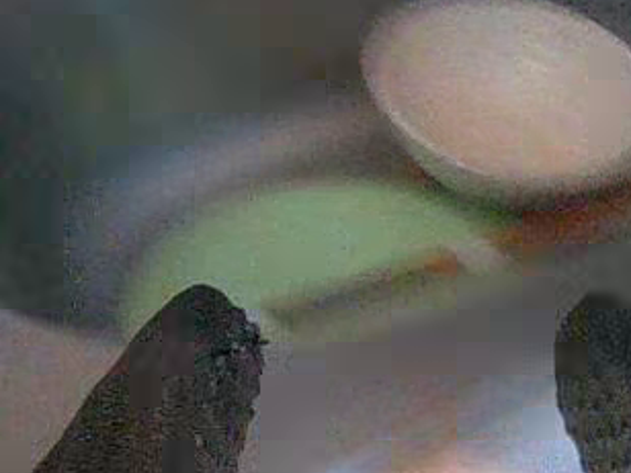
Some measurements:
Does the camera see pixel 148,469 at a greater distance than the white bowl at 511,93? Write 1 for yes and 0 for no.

0

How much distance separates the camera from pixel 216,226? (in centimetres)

46.2

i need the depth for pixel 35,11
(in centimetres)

42.1

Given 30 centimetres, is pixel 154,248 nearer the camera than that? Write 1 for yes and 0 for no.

0

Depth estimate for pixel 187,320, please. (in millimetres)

92

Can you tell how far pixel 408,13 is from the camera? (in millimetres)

521

